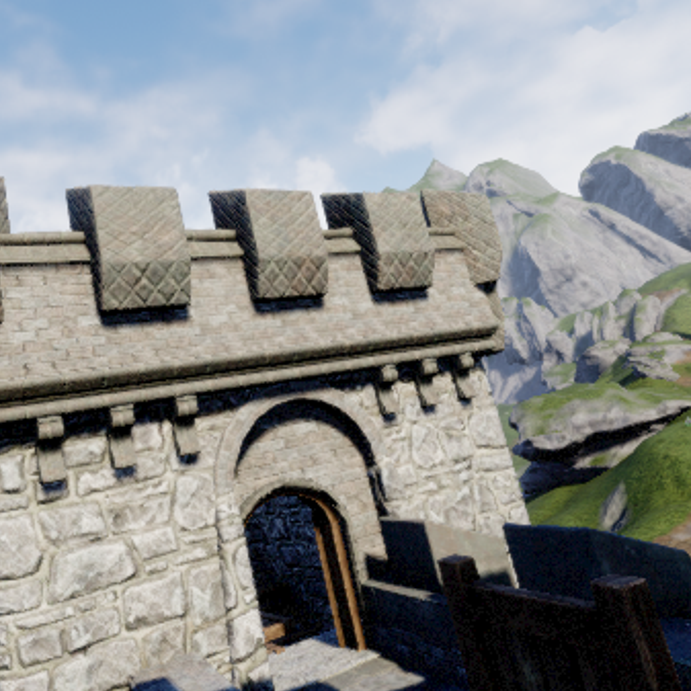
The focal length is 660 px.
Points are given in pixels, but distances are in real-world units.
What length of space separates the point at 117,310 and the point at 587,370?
261 feet

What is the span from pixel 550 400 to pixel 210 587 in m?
55.8

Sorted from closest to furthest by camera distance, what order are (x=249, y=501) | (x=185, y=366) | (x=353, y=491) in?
(x=185, y=366), (x=249, y=501), (x=353, y=491)

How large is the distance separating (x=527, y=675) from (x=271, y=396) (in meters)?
7.85

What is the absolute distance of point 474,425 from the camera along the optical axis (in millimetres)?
13523

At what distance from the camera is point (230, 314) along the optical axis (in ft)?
33.6

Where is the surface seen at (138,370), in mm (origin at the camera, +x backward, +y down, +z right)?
(-9058, 349, -2965)

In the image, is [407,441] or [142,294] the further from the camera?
[407,441]

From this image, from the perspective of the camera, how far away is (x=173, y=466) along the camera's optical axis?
963 centimetres

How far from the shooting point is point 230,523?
9766 mm

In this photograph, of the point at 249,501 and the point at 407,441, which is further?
the point at 407,441

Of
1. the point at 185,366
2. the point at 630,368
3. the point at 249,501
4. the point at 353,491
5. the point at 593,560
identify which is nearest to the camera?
the point at 593,560

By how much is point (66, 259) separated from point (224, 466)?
3.89 metres

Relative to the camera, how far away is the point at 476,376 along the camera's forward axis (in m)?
13.9

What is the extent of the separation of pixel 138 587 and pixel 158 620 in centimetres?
52

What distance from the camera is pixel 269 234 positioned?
10419 mm

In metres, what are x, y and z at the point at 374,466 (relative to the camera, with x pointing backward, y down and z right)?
(-11.88, 2.07, 0.42)

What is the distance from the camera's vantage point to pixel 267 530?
717 inches

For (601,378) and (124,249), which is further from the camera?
(601,378)

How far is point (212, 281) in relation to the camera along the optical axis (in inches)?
401

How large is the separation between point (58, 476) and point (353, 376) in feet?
17.9

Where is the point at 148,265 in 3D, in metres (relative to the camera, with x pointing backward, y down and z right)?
(-9.05, -1.15, -2.84)

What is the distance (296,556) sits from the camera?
17.2 m
